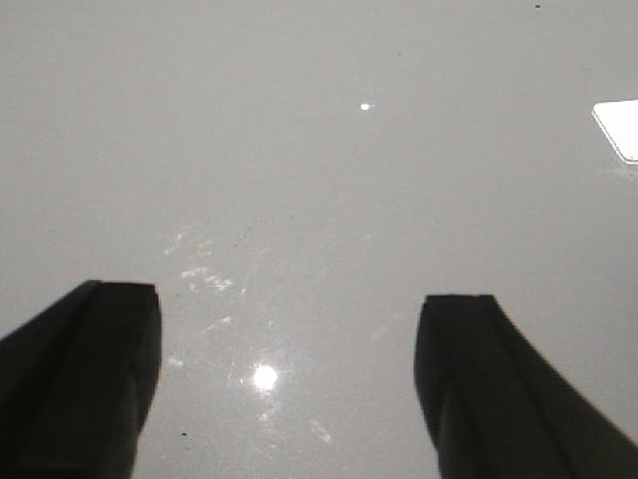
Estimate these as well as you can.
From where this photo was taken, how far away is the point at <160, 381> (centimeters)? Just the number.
37.5
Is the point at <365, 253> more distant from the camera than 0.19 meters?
Yes
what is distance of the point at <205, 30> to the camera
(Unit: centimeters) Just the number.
64.8
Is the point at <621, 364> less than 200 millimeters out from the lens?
No
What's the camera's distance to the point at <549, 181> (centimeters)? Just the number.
47.2
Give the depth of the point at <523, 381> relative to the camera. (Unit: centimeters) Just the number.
9.1
